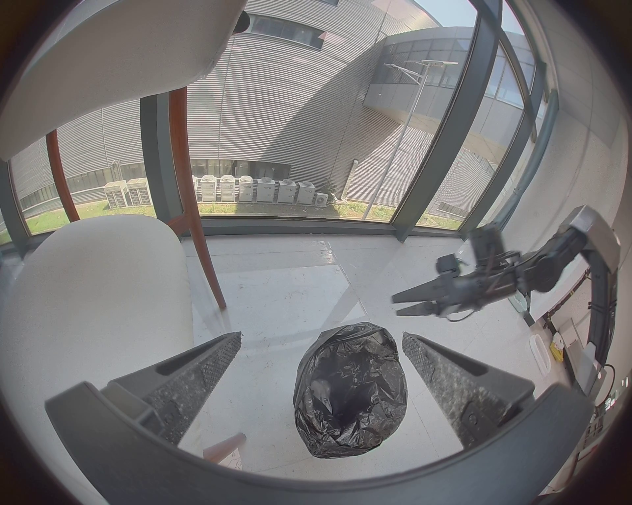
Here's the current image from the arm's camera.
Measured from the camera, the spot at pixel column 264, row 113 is 564 millimeters away.
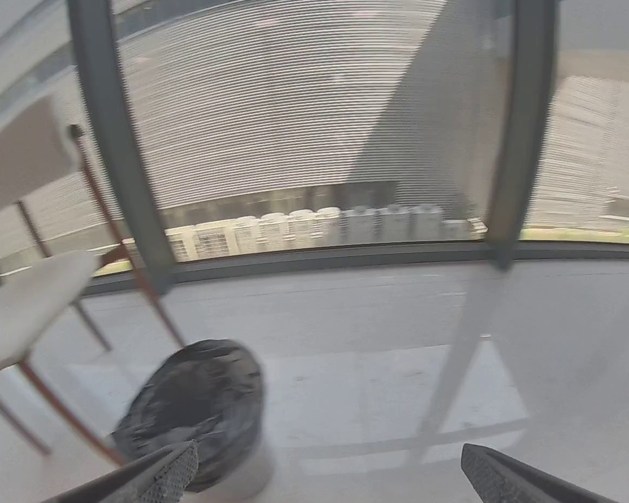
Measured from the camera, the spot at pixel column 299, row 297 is 989 millimeters away.
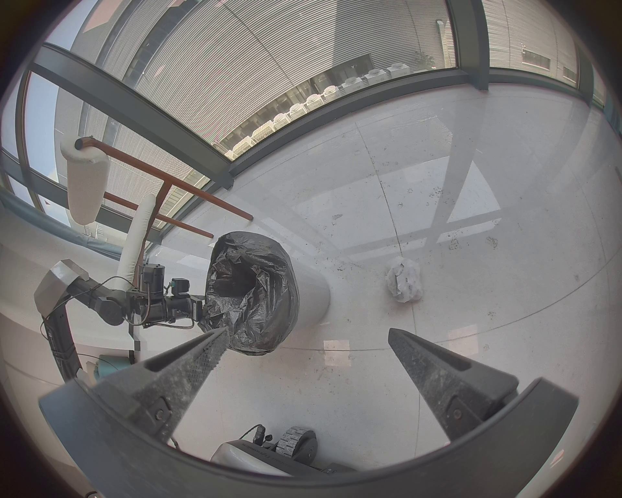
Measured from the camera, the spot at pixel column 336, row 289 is 474 millimeters away.
